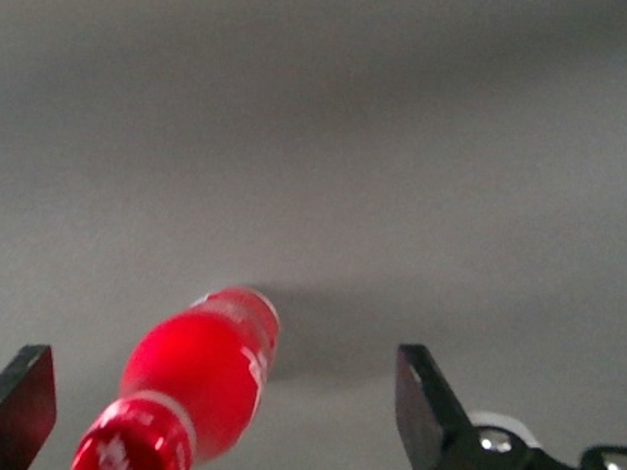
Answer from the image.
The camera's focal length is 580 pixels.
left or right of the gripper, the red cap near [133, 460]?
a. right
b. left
b.

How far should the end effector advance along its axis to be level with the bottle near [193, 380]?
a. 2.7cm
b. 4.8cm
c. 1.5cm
a.

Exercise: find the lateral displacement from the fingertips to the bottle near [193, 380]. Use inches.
Left 0.4in

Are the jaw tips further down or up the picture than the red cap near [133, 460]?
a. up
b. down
a.

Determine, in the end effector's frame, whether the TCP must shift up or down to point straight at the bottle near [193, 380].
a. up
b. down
b.

